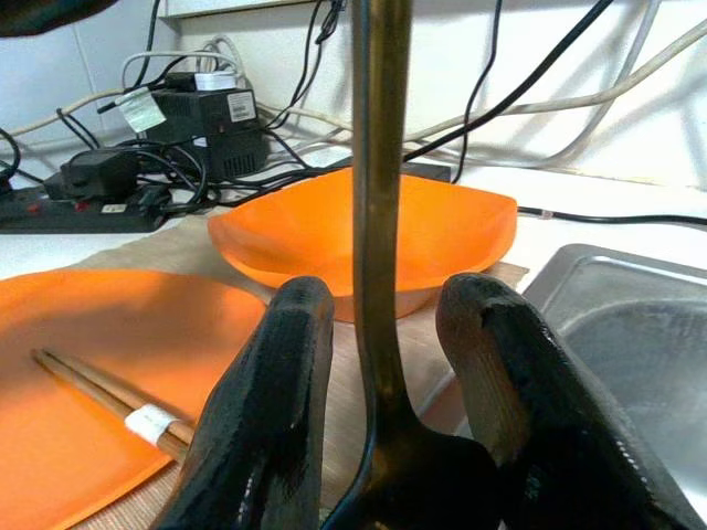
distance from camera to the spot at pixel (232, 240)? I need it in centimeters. 29.6 centimeters
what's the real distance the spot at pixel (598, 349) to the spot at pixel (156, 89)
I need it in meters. 0.597 meters
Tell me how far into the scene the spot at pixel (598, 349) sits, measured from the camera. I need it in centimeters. 29.2 centimeters
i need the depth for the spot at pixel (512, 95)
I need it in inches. 14.0 inches
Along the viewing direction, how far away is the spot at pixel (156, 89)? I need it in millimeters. 594 millimeters
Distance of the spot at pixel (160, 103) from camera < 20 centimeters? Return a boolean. False
